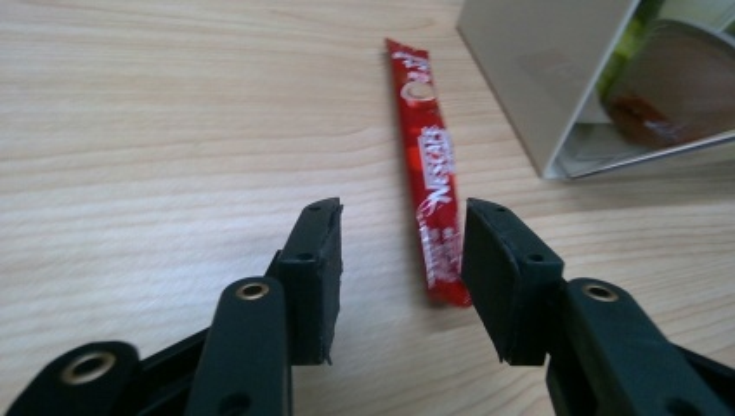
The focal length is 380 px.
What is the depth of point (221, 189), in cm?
14.3
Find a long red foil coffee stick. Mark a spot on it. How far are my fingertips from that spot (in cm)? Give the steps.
Where the fingertips would meet: at (399, 233), depth ~ 11.4 cm
Long red foil coffee stick: at (427, 174), depth ~ 14.5 cm
Ahead = object depth - fingertip depth = 14.5 - 11.4 = 3.1 cm
Right of the fingertips ~ 1.3 cm
Down from the fingertips ~ -2.1 cm
Total distance = sqrt(ahead**2 + right**2 + down**2) = sqrt(3.1**2 + 1.3**2 + (-2.1)**2) = 4.0 cm
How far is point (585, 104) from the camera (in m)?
0.151
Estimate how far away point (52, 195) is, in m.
0.130
